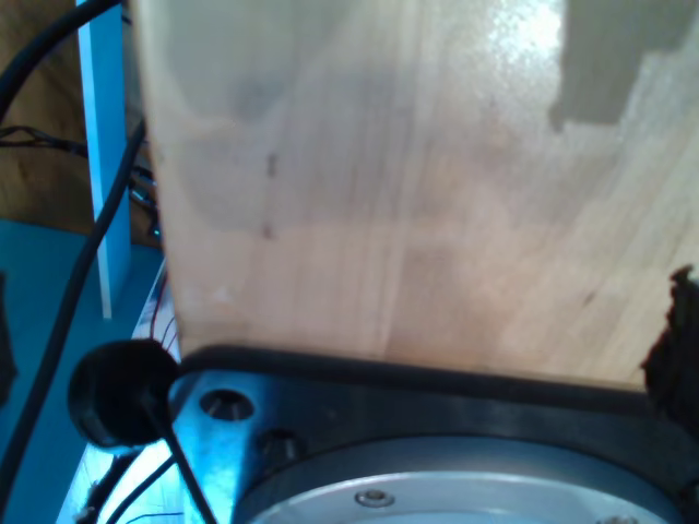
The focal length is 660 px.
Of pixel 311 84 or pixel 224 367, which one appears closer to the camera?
pixel 311 84

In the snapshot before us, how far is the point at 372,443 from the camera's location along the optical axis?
141 mm

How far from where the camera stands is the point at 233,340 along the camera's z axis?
0.138m

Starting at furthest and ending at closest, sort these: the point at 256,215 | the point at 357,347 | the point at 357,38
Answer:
the point at 357,347, the point at 256,215, the point at 357,38

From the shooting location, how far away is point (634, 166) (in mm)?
104

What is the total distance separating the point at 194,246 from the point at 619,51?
0.249ft

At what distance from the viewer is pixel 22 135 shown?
1.094 metres

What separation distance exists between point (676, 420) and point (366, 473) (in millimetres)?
61

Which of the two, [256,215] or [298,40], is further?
[256,215]

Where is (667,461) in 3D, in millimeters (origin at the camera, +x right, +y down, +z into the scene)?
(71, 43, 149)

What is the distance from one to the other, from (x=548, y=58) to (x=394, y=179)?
2.9 cm

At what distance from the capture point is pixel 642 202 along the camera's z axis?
0.108 meters

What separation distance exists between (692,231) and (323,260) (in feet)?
0.206

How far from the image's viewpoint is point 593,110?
98 mm

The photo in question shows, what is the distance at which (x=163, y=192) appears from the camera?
114 mm

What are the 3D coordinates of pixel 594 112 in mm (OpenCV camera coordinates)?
(36, -23, 98)

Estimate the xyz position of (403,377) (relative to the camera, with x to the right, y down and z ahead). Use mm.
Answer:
(12, 23, 140)

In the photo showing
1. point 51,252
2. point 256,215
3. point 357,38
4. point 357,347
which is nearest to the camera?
point 357,38

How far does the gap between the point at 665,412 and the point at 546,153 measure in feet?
0.199

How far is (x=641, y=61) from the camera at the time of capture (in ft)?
0.304

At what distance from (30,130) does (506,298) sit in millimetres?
1106

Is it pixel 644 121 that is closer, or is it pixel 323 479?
pixel 644 121

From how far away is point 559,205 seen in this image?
0.360 ft
